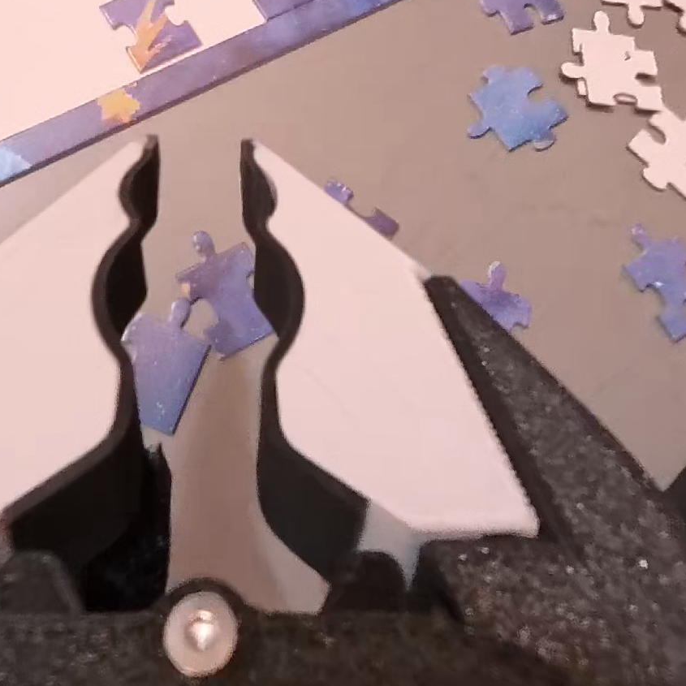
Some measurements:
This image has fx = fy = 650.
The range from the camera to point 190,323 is 8.6in.
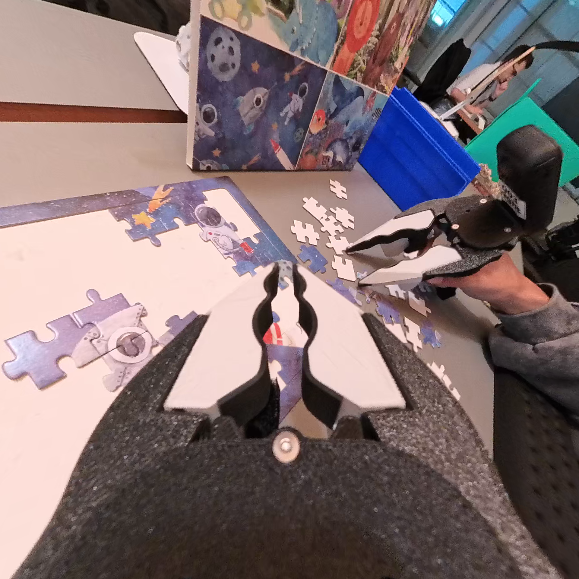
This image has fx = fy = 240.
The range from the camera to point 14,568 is 3.7in.
